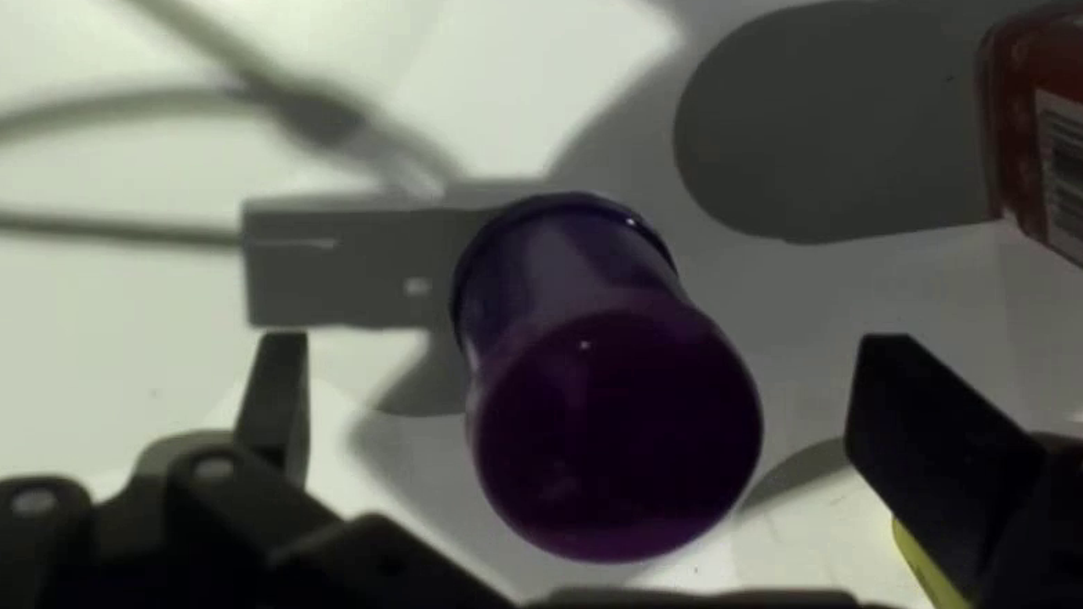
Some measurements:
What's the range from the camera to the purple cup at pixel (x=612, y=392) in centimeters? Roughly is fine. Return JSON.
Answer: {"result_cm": 14}
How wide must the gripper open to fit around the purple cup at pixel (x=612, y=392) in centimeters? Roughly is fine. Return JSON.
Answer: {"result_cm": 4}
